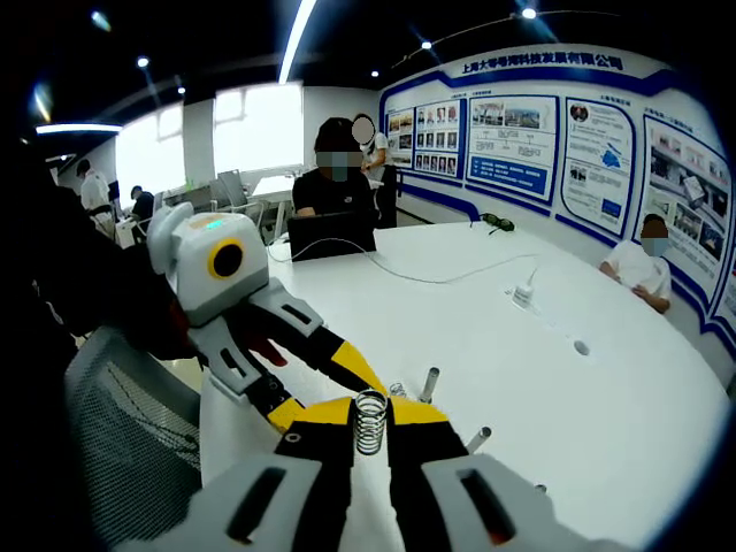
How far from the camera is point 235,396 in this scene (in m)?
0.117

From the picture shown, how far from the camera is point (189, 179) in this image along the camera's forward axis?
10.462 feet

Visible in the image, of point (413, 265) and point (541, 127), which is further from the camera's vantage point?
point (541, 127)

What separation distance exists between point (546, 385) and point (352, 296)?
0.375 metres

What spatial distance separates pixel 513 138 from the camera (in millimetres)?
1791

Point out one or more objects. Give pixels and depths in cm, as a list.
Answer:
- small steel spring [368,420]: 10.6 cm

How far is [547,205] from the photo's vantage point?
170.4cm

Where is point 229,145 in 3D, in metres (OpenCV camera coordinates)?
(-2.559, -2.495, 3.268)

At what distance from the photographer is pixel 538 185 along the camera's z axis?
173.0 cm

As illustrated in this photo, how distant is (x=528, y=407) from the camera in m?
0.235

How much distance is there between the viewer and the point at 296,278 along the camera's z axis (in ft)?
1.709

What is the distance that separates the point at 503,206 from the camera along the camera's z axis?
7.291 feet

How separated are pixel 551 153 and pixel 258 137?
4401 millimetres

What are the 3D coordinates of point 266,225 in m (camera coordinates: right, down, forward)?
(-1.033, -0.571, 2.164)

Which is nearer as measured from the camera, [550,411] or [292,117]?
[550,411]

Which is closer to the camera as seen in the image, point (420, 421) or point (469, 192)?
point (420, 421)

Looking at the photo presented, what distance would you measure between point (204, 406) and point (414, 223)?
12.620 ft

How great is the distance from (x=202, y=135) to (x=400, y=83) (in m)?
3.635
